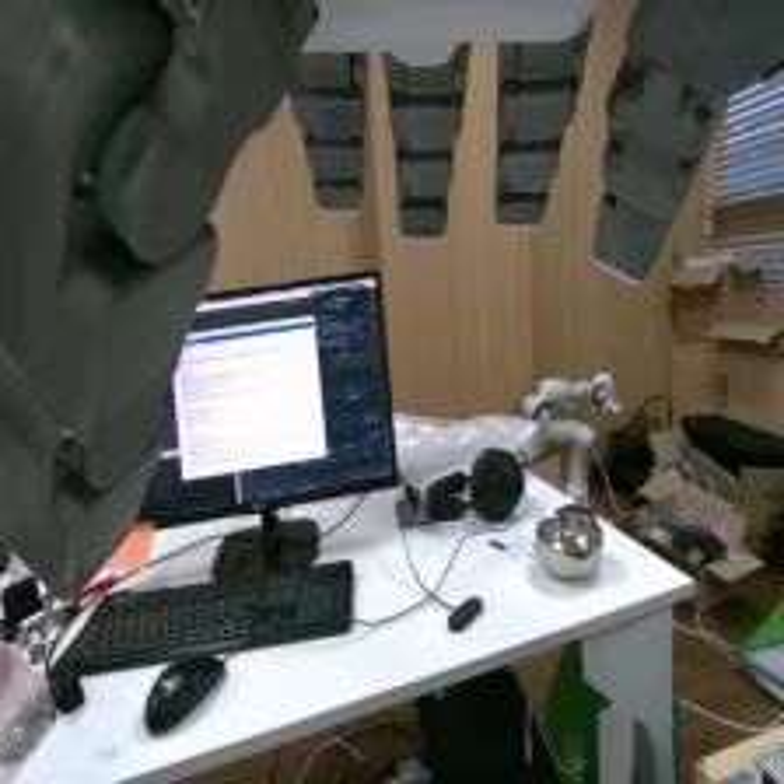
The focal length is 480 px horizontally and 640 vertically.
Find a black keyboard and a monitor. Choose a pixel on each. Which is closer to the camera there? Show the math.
Black keyboard: at (127, 631), depth ≈ 76.7 cm
Monitor: at (281, 397), depth ≈ 93.4 cm
Depths: 76.7 < 93.4
Closer to the camera: black keyboard
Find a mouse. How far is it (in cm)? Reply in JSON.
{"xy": [180, 687], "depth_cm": 62.1}
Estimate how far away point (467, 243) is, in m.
2.613
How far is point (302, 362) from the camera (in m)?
0.938
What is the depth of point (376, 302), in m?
0.958
